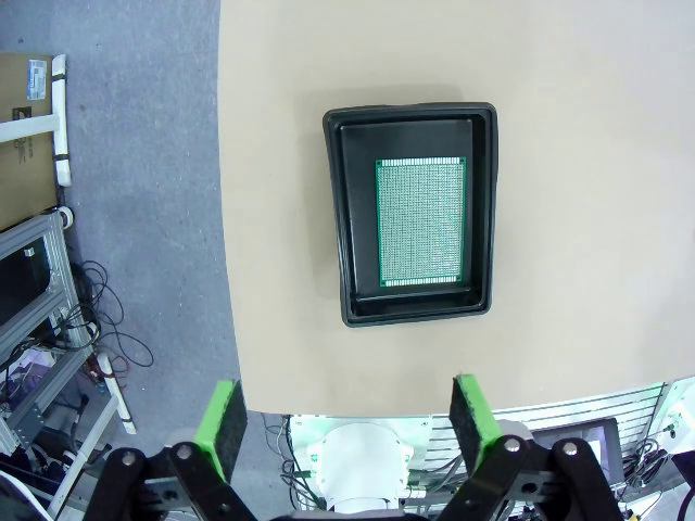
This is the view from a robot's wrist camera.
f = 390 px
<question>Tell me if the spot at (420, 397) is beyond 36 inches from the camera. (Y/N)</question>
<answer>N</answer>
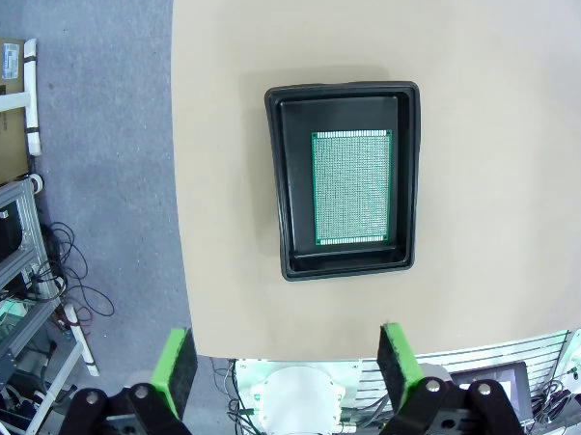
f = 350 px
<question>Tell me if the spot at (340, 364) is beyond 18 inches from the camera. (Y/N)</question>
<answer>Y</answer>
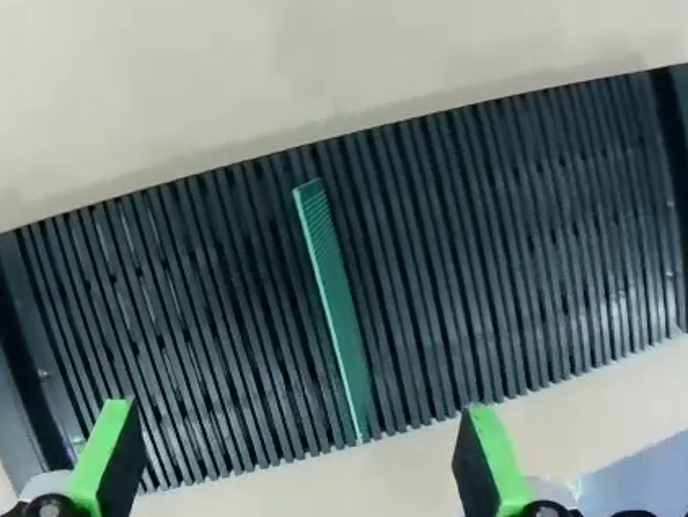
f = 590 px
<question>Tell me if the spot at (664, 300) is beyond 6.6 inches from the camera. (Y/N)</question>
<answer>Y</answer>
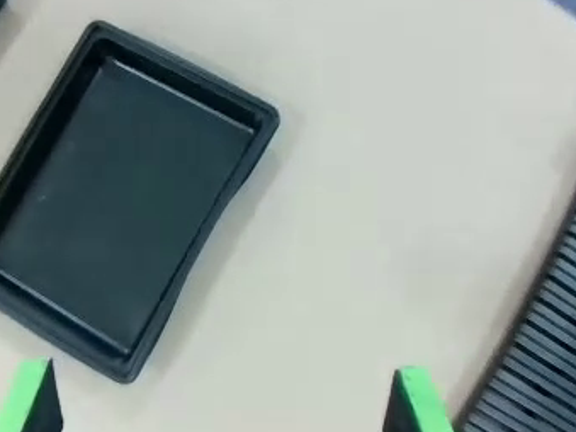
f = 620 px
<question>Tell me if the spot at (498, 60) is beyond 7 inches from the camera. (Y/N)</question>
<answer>Y</answer>
